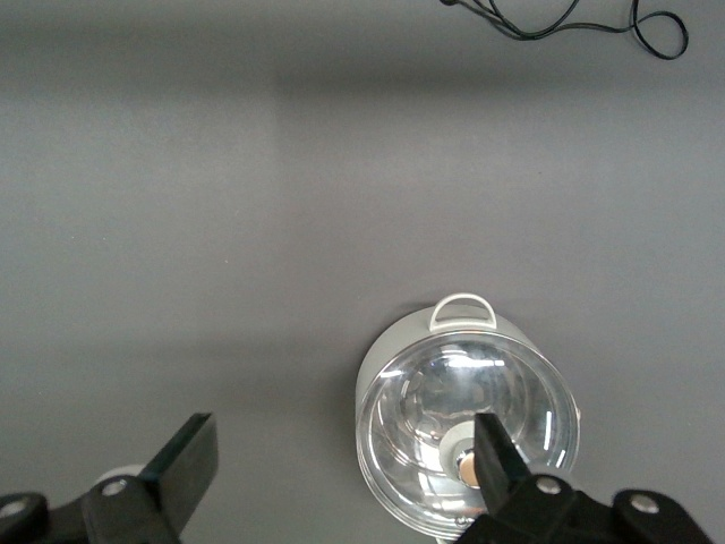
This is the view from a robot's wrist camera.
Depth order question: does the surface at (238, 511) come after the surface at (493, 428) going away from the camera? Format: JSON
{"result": true}
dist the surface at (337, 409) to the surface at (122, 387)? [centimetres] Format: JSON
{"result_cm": 29.8}
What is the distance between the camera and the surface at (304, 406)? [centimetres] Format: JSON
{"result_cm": 60.6}
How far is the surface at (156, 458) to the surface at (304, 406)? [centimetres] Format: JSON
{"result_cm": 50.5}
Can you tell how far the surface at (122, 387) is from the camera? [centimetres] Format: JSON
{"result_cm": 60.3}
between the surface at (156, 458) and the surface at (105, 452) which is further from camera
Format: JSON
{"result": "surface at (105, 452)"}
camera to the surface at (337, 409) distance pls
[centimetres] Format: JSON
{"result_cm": 60.7}
